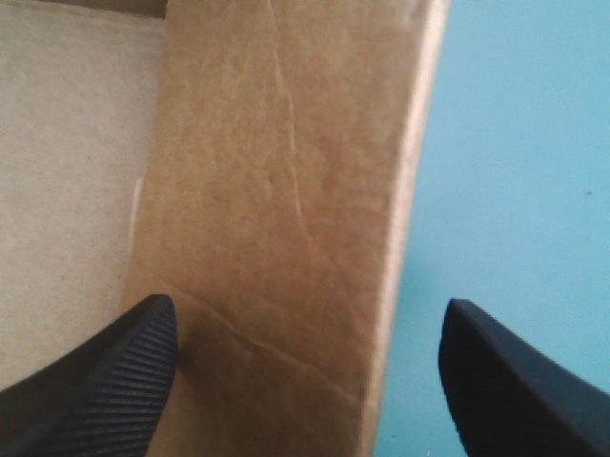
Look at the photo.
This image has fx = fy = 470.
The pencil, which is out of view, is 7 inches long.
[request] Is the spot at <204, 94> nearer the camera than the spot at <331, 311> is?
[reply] no
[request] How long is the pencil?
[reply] 7 inches long
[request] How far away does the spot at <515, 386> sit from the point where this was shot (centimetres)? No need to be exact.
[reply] 8
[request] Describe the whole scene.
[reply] A creased brown cardboard wall or flap runs up the middle of the view, with a paler tan surface on its left. A plain blue surface fills the right side. Two dark, blurry gripper fingers reach in from the bottom corners.
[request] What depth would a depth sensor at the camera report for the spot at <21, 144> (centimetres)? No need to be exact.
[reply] 18
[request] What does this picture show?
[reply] A close-up of a brown cardboard surface with a rounded edge beside a blue surface, with two dark gripper fingers at the bottom.
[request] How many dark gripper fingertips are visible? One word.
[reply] Two
